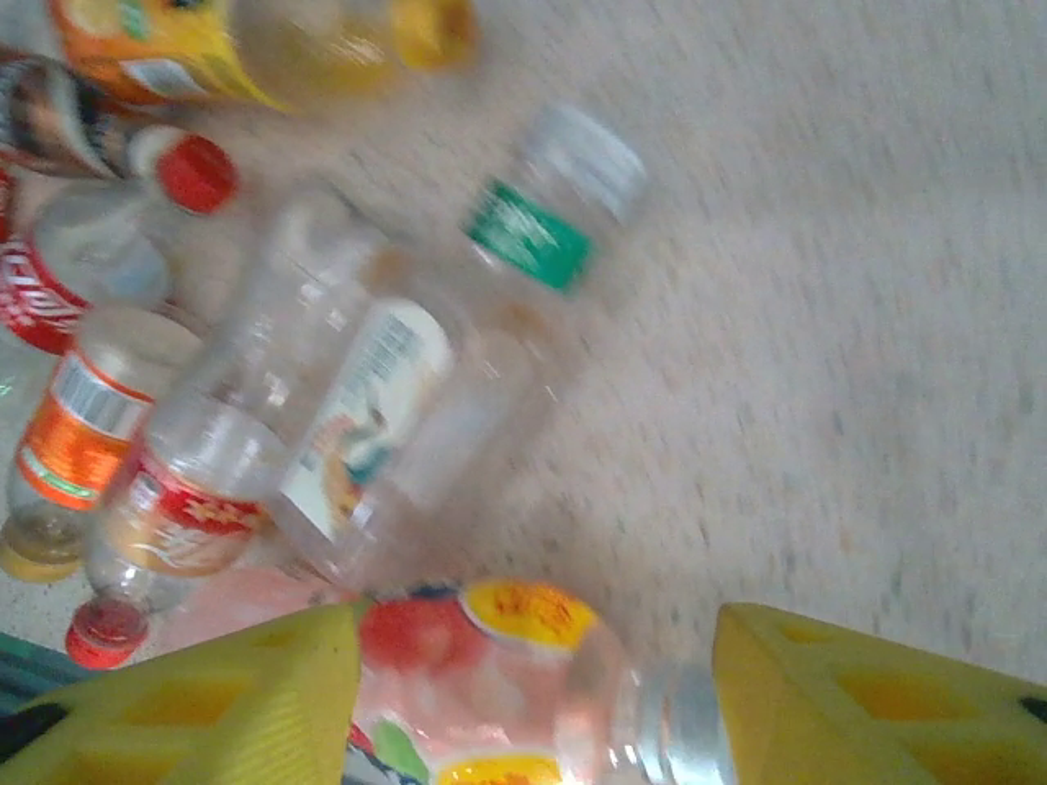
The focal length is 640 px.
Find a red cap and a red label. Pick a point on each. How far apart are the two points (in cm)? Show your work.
Red cap: at (193, 170), depth ≈ 26.5 cm
Red label: at (41, 311), depth ≈ 28.8 cm
Difference across the image ≈ 9.9 cm
Depth difference = 28.8 - 26.5 = 2.3 cm
Total distance = √(difference across the image² + depth difference²) = √(9.9² + 2.3²) = 10.2 cm
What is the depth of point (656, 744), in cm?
16.3
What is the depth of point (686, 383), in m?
0.210
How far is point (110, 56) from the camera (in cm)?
27.3
